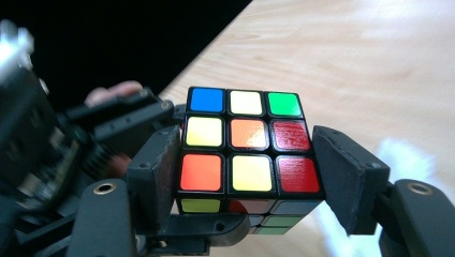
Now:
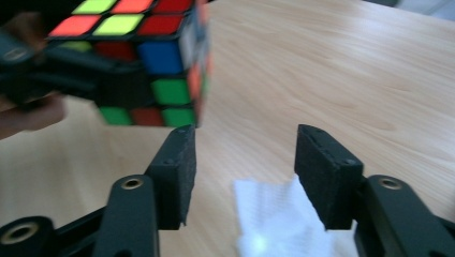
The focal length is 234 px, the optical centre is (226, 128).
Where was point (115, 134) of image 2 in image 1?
hidden
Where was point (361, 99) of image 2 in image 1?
[413, 62]
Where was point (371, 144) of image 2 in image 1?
[447, 106]
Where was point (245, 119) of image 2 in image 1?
hidden
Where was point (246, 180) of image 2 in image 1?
hidden
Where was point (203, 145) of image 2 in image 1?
hidden
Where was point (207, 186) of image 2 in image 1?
hidden
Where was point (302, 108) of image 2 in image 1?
[351, 96]
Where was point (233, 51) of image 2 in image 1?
[262, 67]
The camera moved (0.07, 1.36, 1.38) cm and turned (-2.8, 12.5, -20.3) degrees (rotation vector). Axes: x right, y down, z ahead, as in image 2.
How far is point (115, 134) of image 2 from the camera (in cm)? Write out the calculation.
In image 1: hidden, so can't triangulate
Depth by eye ≈ 26.3 cm
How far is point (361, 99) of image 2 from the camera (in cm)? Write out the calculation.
In image 1: (413, 62)
Lens distortion: small
Corrected for the turn = (413, 62) rotated by (2.8, -12.5, 20.3) degrees = (354, 112)
Parallax in y = 112 - 99 = 13 px
Pixels from centre = 112 - 128 = -16 px
Depth = (focal length · move down - pixels from centre · move ahead) / parallax = (234 · 1.36 - (-16) · 1.38) / 13 = (318.24 - (-22.08)) / 13 = 340.32 / 13 = 26.2 cm
